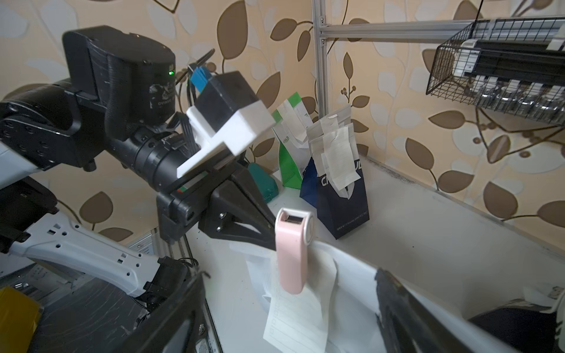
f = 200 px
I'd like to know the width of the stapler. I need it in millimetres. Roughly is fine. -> ~27 mm
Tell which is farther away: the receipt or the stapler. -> The receipt
